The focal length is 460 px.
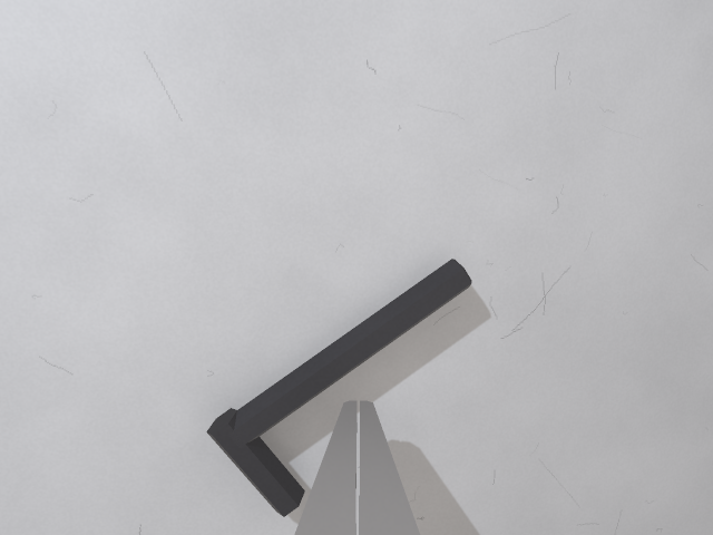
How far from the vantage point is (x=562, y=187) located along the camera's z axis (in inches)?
4.78

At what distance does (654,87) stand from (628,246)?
4.3 centimetres

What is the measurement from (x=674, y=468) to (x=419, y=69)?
0.479ft

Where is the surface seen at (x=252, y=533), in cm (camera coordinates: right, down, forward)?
(-2.8, 7.2, 12.3)

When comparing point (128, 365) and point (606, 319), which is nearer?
point (128, 365)

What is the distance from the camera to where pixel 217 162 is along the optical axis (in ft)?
0.343

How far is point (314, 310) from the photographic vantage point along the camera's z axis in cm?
11.5

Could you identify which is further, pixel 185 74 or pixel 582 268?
pixel 582 268

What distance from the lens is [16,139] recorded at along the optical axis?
9.7cm

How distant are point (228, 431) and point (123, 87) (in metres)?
0.081

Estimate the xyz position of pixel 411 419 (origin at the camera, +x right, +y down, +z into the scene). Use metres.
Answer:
(0.015, 0.042, 0.125)

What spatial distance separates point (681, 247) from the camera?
13.1cm

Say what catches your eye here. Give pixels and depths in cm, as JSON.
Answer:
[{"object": "hex key", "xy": [316, 378], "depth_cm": 11.0}]

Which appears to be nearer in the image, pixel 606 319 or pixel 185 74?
pixel 185 74

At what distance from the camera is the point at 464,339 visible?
12.4 centimetres

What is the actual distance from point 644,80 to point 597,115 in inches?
0.62

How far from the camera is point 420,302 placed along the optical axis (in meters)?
0.111

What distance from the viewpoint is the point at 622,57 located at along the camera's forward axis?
0.118 m
